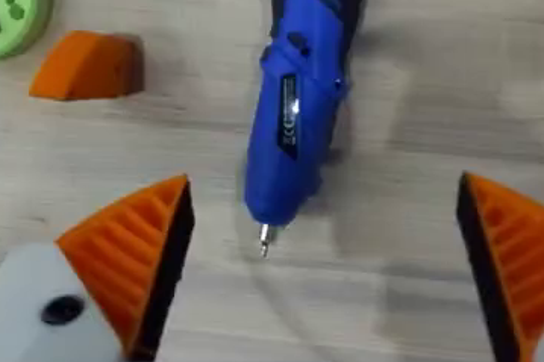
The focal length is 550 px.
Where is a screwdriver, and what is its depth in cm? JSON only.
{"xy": [299, 62], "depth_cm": 32.9}
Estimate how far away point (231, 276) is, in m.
0.39
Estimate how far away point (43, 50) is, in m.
0.38
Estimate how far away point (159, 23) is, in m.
0.37
